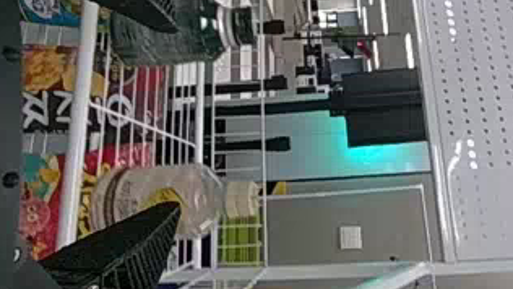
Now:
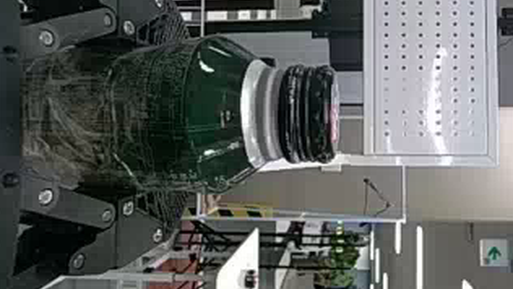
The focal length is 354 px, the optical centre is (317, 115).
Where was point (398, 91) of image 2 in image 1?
[472, 191]
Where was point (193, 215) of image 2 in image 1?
out of view
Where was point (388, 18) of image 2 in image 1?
[451, 116]
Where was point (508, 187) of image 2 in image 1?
out of view
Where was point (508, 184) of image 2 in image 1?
out of view
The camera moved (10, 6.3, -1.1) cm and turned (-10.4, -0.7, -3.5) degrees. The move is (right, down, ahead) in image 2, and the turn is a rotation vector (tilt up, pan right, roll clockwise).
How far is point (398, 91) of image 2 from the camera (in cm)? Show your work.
In image 1: (472, 191)
Lens distortion: small
Without the rotation = (472, 191) rotated by (10.4, 0.7, 3.5) degrees = (470, 135)
Disparity in x = 470 − 398 = 72 px
Pixels from centre = 470 − 317 = 153 px
Depth = (focal length × move right − pixels from centre × move ahead) ÷ disparity = (354 × 10 − 153 × (-1.1)) ÷ 72 = (3540 − (-168.3)) ÷ 72 = 3708.3 ÷ 72 = 51.5 cm
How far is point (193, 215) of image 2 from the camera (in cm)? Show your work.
In image 1: out of view, so can't triangulate
Depth ≈ 181.6 cm
